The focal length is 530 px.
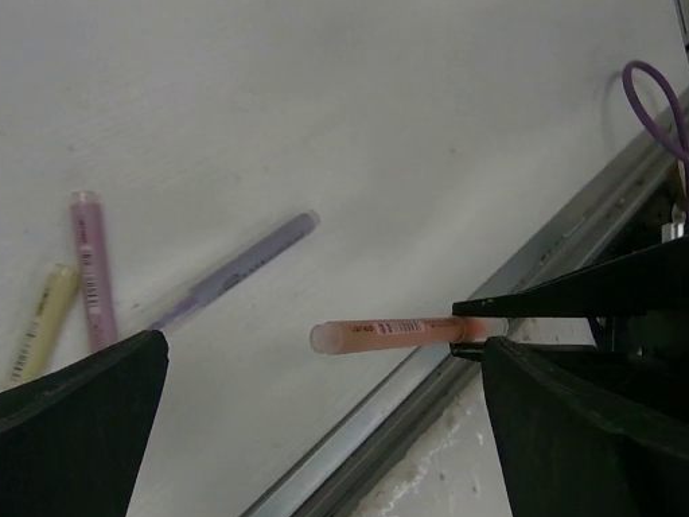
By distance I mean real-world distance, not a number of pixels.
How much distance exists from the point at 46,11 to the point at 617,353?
0.851 ft

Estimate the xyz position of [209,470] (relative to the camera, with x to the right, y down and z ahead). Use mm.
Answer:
(-67, 106, 256)

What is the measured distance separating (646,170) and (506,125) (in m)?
0.216

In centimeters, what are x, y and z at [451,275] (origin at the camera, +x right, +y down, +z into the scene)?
(7.2, 1.2, 35.7)

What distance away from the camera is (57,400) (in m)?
0.092

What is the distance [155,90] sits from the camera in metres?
0.245

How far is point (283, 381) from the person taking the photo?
0.281 metres

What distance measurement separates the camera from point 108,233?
0.761ft

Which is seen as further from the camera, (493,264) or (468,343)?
(493,264)

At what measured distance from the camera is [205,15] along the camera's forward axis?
26.0 centimetres

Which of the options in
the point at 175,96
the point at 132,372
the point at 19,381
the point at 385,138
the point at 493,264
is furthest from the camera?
the point at 493,264

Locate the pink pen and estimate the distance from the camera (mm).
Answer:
(92, 267), 222 mm

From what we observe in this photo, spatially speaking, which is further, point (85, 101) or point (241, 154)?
point (241, 154)

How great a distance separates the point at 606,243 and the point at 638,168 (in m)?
0.104

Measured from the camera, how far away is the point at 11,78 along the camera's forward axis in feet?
0.696

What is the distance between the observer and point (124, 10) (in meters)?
0.238

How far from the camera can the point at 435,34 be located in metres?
0.351
